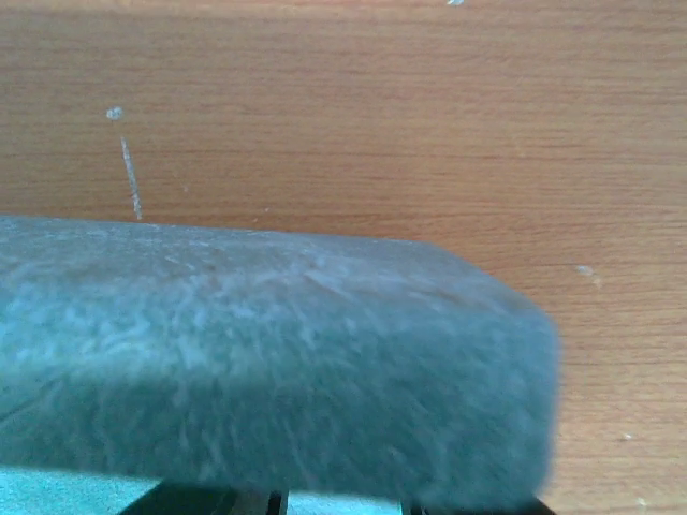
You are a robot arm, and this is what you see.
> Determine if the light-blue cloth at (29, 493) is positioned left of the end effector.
Yes.
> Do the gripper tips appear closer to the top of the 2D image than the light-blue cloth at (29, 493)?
Yes.
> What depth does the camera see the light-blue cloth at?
Looks like 119 millimetres.
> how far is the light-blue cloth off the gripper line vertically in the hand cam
A correction of 42 millimetres down.
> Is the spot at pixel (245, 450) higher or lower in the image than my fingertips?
The spot at pixel (245, 450) is lower in the image.
